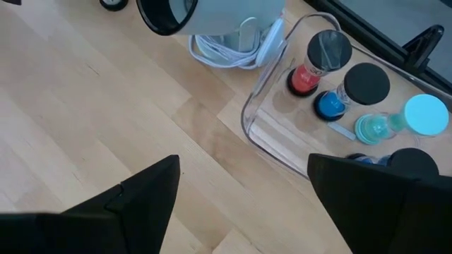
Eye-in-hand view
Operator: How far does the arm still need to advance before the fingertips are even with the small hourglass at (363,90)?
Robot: 143 mm.
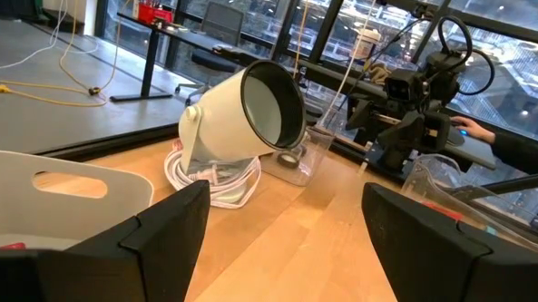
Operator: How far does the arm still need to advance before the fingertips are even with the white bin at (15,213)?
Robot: 115 mm.
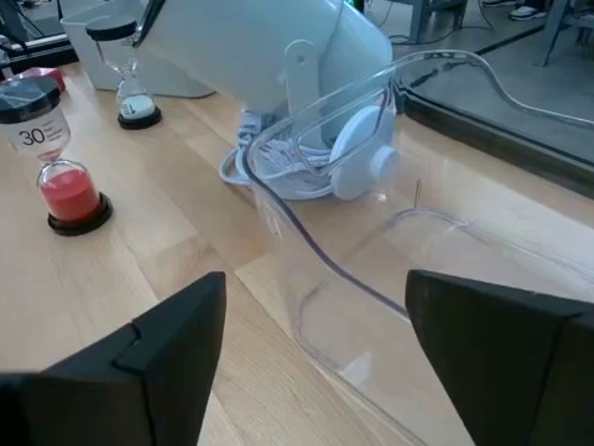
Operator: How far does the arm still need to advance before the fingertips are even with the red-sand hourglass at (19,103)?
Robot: 150 mm.
